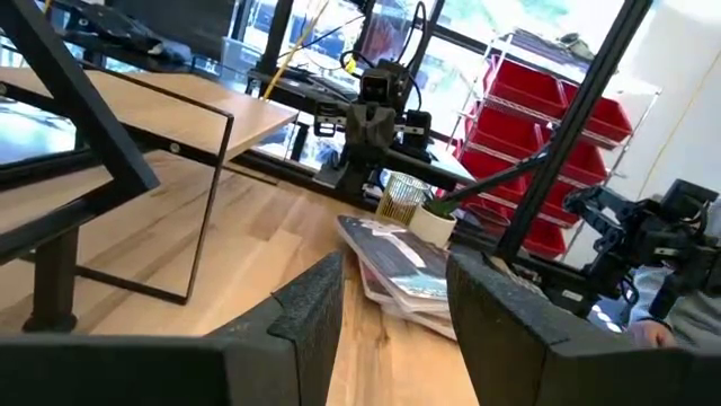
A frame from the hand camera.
Find the distance between pixel 183,195 and the camera.
A: 23.5 cm
B: 105.3 cm
C: 49.7 cm
D: 223.0 cm
Answer: C
What's the distance between pixel 107,277 and pixel 423,237?
A: 145.8 cm
B: 101.3 cm
C: 48.8 cm
D: 70.3 cm
Answer: C
need distance pixel 67,319 to pixel 183,195
A: 25.9 cm
B: 17.2 cm
Answer: A
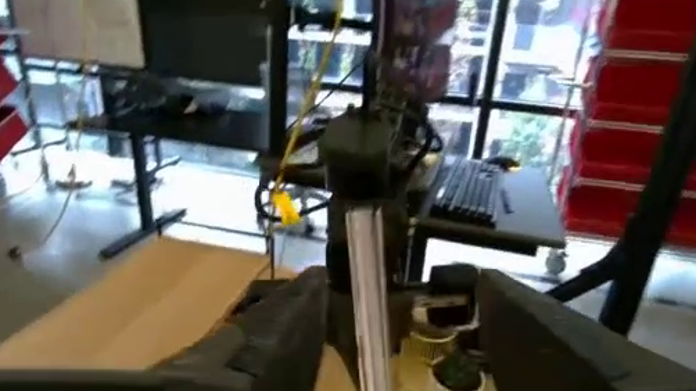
Find the distance between pixel 197,61 and the camera.
A: 169.2 cm
B: 330.1 cm
C: 86.7 cm
Answer: B
What's the distance between pixel 307,296 and pixel 487,244?
A: 99.9 cm
B: 62.7 cm
C: 39.3 cm
D: 159.3 cm
Answer: A
need distance pixel 510,336 to pixel 544,81
A: 1462.8 cm
B: 152.8 cm
C: 688.9 cm
D: 324.4 cm
Answer: D
